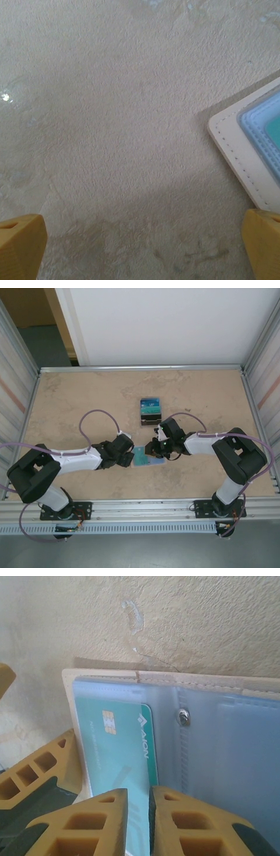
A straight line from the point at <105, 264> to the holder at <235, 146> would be 8 centimeters long.
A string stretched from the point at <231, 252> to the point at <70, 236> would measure 7 centimeters.
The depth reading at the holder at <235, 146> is 10 centimeters.
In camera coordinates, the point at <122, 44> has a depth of 11 centimeters.
